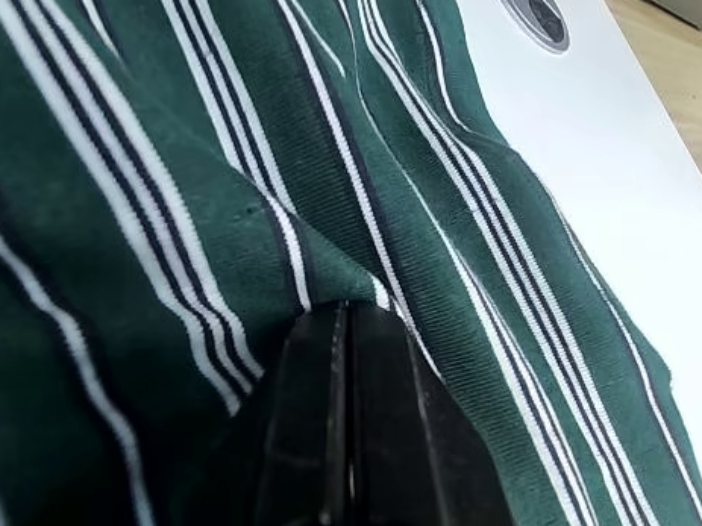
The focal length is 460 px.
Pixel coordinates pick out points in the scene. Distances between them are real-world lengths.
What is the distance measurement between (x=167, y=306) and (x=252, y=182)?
0.100ft

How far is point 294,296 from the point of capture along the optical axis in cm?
8.9

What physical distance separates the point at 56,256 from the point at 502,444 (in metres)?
0.096

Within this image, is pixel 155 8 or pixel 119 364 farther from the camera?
pixel 155 8

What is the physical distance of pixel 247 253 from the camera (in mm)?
86

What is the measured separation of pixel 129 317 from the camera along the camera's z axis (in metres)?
0.080

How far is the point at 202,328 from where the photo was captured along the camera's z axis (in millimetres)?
82

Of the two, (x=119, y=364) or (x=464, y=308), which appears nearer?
(x=119, y=364)

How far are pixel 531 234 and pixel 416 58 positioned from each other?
3.13 inches

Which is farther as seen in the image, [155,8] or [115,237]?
[155,8]

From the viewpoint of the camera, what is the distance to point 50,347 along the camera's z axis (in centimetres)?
7.7

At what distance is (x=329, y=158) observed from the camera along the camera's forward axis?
110 mm

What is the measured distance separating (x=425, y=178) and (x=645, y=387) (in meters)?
0.091

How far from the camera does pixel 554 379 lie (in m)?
0.123

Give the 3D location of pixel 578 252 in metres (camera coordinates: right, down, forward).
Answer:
(0.070, -0.003, 0.146)

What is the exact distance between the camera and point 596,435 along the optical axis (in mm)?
123

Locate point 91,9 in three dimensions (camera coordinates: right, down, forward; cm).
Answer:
(-5.5, -5.3, 10.0)

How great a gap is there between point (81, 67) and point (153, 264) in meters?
0.038

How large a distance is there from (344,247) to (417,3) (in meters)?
0.130

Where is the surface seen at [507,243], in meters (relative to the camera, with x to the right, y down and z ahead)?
(0.046, -0.006, 0.139)

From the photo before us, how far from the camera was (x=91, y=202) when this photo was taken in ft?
0.259
